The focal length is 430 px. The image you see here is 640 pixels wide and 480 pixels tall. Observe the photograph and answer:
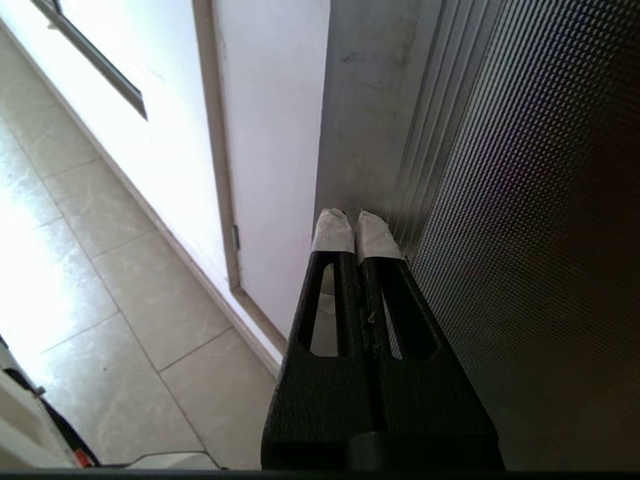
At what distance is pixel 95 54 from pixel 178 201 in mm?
724

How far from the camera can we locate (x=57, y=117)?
2306mm

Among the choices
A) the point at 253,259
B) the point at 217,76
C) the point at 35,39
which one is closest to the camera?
the point at 217,76

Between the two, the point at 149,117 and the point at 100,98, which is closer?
the point at 149,117

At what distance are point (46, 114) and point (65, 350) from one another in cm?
149.6

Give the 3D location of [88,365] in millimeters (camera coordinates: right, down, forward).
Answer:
(-761, 412, 1410)

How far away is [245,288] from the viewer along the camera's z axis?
138.4 cm

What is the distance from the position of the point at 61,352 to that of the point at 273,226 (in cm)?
96.2

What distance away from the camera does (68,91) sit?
2111 mm

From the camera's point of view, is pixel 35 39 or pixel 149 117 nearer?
pixel 149 117

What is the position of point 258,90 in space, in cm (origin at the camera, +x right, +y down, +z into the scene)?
(-11.2, -27.1, 78.6)

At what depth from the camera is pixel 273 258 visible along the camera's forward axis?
1.09 meters

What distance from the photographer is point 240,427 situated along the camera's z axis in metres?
1.31

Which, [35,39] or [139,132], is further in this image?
[35,39]

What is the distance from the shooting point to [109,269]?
1673mm

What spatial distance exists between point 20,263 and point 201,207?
932 mm

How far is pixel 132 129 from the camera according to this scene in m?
1.49

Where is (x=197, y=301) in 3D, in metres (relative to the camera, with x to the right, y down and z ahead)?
(-0.452, 0.224, 1.599)

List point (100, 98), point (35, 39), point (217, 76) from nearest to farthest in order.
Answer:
point (217, 76) < point (100, 98) < point (35, 39)

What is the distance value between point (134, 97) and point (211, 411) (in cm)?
104.3

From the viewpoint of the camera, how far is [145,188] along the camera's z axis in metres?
1.72

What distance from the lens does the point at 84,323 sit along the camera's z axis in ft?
4.96

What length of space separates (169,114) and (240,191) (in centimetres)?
28.5
